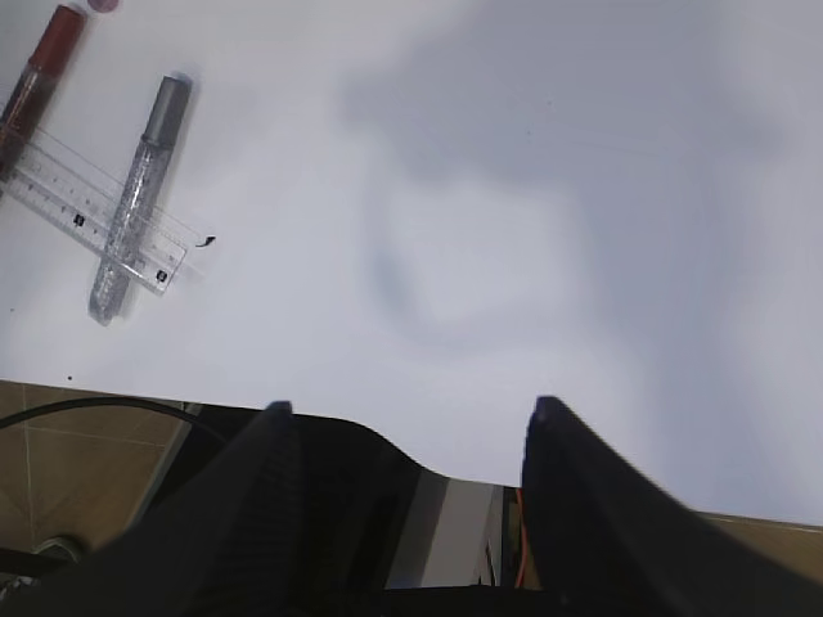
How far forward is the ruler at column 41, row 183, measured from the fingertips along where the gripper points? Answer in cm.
Close to 22.0 centimetres.
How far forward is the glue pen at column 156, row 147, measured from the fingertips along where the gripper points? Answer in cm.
Close to 20.7 centimetres.
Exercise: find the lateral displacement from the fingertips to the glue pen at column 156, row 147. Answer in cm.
Approximately 11.6 centimetres left.
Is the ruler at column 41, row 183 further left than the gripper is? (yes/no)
Yes.
